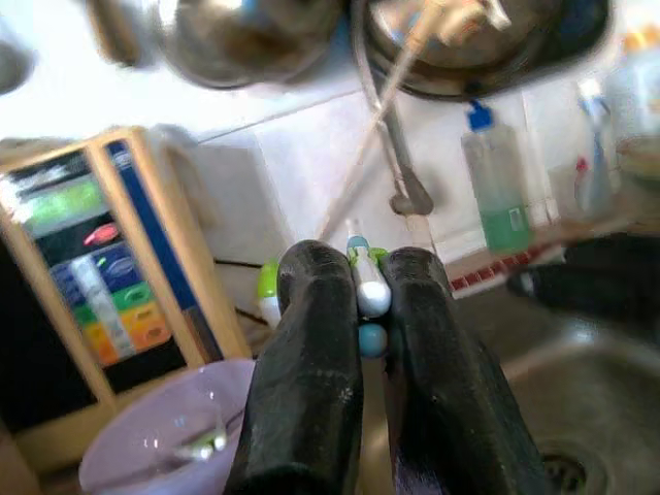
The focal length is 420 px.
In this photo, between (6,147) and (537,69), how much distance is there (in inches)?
25.52

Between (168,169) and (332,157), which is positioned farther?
(332,157)

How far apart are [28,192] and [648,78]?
0.738 metres

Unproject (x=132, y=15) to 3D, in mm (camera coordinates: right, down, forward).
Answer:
(-230, -269, 478)

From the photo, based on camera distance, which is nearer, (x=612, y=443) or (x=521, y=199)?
(x=612, y=443)

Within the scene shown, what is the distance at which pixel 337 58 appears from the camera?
53.8cm

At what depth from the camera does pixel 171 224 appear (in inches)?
14.74

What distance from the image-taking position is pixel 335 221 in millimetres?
574

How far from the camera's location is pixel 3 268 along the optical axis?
1.148 ft

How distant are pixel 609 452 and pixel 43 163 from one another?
0.603 metres

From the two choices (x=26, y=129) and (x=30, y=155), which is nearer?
(x=30, y=155)

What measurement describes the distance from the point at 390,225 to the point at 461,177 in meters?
0.128

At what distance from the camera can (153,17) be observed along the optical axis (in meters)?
0.461

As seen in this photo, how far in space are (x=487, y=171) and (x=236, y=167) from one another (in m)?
0.333

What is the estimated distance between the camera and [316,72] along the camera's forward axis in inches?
21.13

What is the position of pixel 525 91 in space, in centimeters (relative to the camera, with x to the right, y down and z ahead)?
(28.4, -23.0, 60.3)

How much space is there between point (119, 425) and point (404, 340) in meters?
0.347

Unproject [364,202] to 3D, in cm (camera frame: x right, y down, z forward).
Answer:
(4.6, -6.3, 57.8)

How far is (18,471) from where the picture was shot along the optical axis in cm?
32.3

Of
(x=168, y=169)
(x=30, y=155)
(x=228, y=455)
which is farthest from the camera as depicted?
(x=168, y=169)

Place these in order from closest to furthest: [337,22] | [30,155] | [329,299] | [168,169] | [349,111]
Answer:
[329,299], [30,155], [168,169], [337,22], [349,111]

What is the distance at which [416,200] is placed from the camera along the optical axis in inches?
20.50

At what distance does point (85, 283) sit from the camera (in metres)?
0.363
